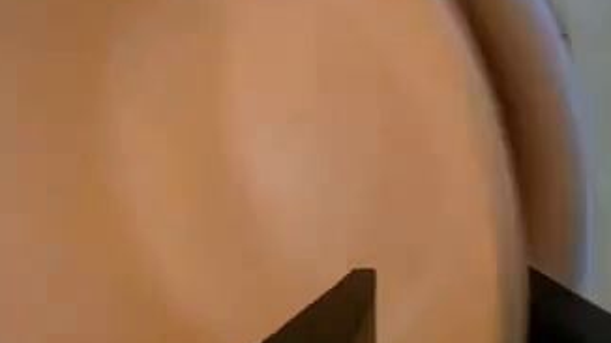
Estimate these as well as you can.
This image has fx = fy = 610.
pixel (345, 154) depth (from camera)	16.8cm
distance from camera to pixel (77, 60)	18.0cm
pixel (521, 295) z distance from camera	9.1cm
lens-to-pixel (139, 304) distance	18.4cm
